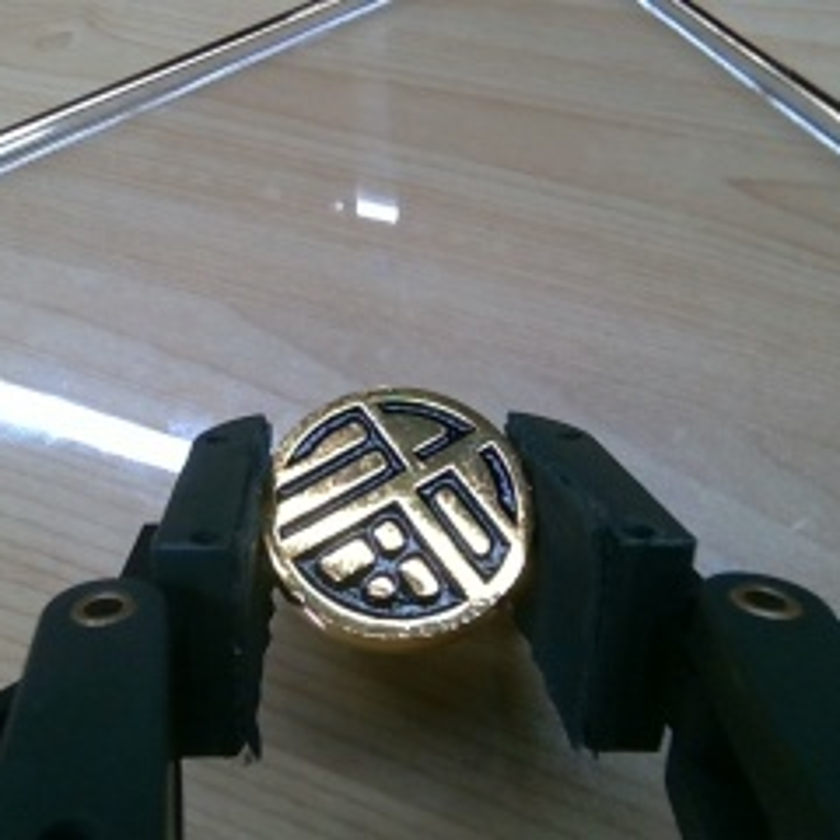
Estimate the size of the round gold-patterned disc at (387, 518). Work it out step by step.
Physical size: about 2.7 cm
Opposite edges: (274, 518), (530, 518)
Size in the image = 530 - 274 = 256 px
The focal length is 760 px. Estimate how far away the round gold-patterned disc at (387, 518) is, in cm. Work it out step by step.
Depth = focal length * physical size / size in the image = 760 * 2.7 / 256 = 8.0 cm
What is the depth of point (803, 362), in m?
0.131
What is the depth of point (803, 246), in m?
0.142
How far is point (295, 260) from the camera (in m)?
0.149
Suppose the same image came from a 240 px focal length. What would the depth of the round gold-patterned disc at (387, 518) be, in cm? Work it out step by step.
Depth = focal length * physical size / size in the image = 240 * 2.7 / 256 = 2.5 cm
